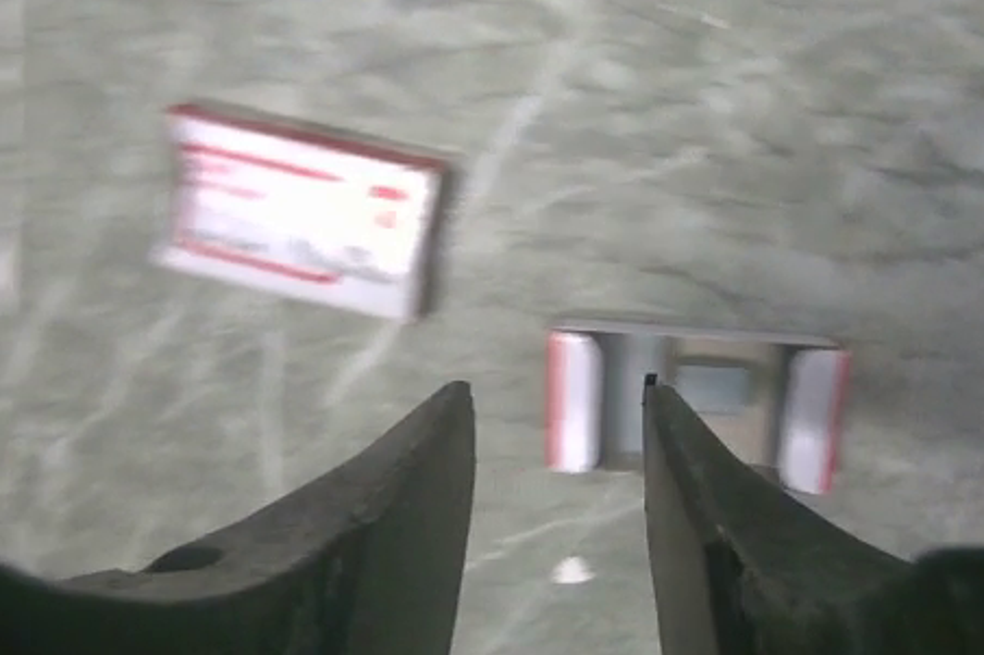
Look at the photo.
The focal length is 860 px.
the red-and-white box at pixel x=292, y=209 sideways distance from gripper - 2.6 inches to the left.
